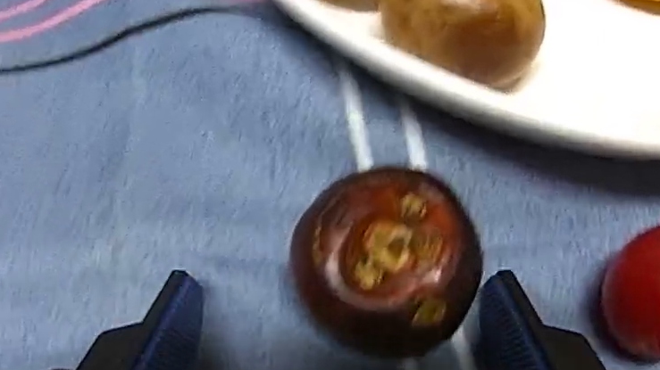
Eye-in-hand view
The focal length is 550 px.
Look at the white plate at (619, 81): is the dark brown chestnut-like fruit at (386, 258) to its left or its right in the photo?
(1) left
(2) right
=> 1
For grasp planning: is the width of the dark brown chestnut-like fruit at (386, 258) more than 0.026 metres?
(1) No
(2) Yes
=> 2
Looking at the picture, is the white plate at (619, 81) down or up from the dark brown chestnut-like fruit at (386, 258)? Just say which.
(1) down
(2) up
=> 2
